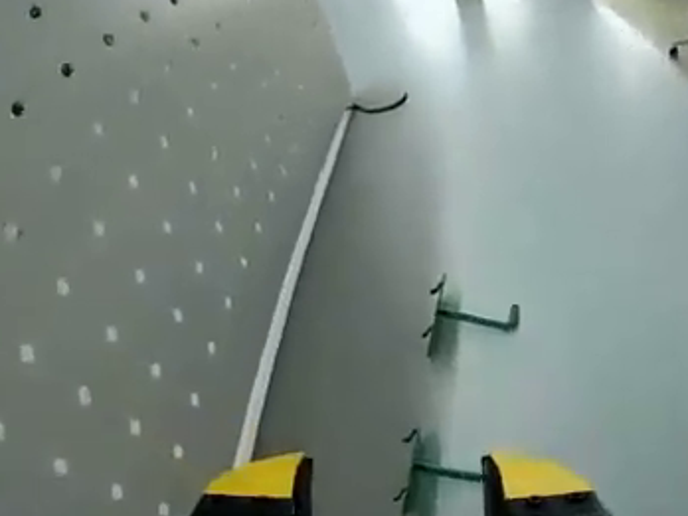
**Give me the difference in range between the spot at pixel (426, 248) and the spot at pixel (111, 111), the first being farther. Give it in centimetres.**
About 11.3 cm.

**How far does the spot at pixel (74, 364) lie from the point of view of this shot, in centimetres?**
About 11.1 cm.

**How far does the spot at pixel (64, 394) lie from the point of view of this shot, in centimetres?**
About 10.5 cm.

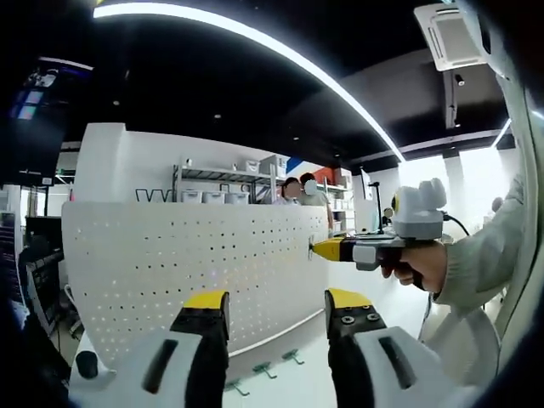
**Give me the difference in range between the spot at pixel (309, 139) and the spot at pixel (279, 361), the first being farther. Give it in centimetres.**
About 342.1 cm.

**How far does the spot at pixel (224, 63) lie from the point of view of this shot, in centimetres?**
About 161.4 cm.

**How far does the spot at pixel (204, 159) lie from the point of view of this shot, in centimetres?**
About 284.6 cm.

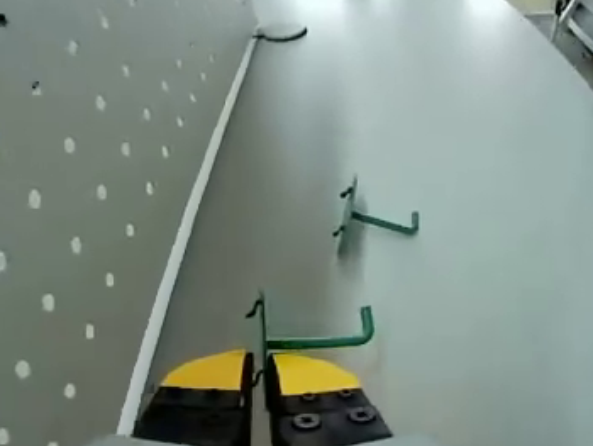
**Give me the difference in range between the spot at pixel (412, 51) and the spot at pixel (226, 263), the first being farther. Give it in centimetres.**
About 11.4 cm.

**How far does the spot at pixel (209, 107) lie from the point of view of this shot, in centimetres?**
About 23.7 cm.

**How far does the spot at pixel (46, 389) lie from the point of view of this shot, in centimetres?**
About 9.2 cm.

